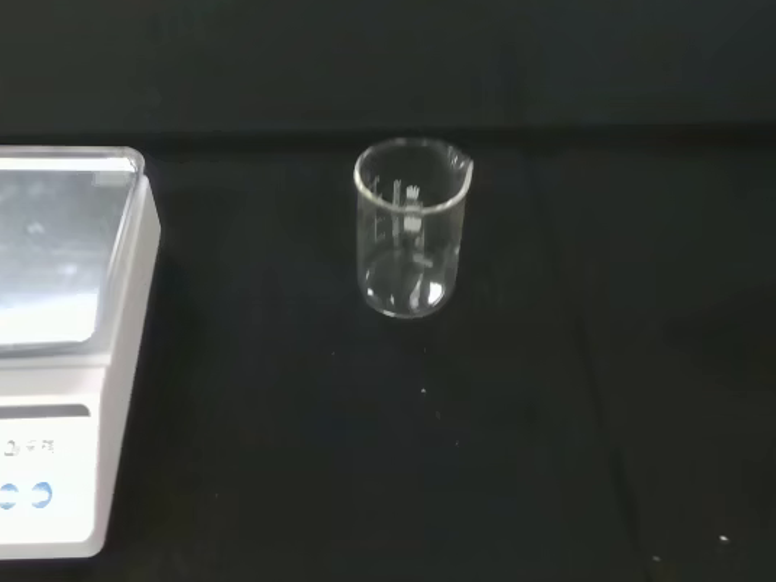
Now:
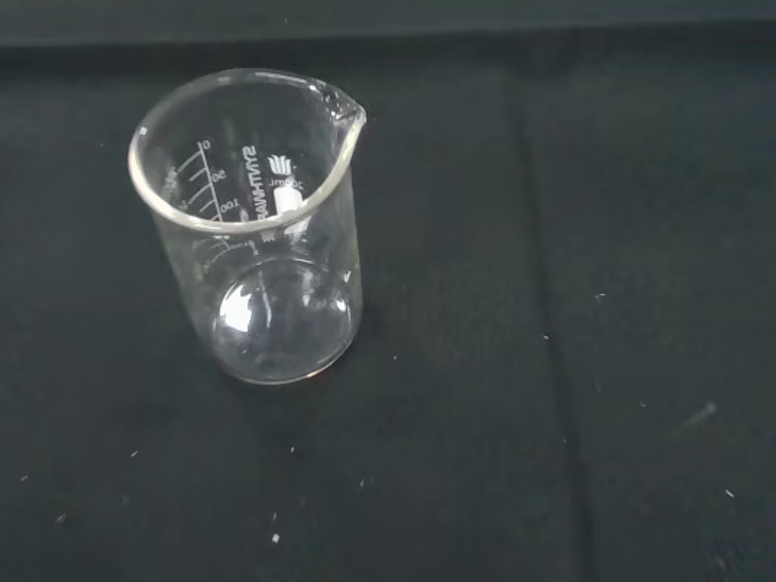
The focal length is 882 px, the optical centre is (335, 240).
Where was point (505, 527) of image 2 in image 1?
[546, 383]
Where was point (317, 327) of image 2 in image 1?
[435, 280]
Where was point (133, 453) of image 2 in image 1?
[333, 352]
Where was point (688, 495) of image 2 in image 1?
[642, 367]
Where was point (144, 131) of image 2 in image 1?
[357, 167]
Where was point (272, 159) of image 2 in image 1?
[409, 189]
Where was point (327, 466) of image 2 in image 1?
[444, 357]
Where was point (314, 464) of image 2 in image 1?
[436, 356]
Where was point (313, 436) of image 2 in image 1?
[433, 342]
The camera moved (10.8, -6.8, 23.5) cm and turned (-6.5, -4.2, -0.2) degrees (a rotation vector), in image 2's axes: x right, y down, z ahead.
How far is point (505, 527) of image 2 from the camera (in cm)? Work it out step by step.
Match in image 1: (546, 383)
Lens distortion: small
With the camera's turn undone = (546, 383) rotated by (6.5, 4.2, 0.2) degrees = (612, 284)
Disparity in y = 284 − 527 = -243 px
Pixels from centre = 284 − 240 = 44 px
Depth = (focal length × move down − pixels from centre × move ahead) / disparity = (882 × (-6.8) − 44 × 23.5) / (-243) = (-5997.6 − 1034) / (-243) = -7031.6 / (-243) = 28.9 cm
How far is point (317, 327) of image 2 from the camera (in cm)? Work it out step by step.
Match in image 1: (435, 280)
Lens distortion: small
With the camera's turn undone = (435, 280) rotated by (6.5, 4.2, 0.2) degrees = (501, 180)
Disparity in x = 501 − 317 = 184 px
Pixels from centre = 501 − 335 = 166 px
Depth = (focal length × move right − pixels from centre × move ahead) / disparity = (882 × 10.8 − 166 × 23.5) / 184 = (9525.6 − 3901) / 184 = 5624.6 / 184 = 30.6 cm
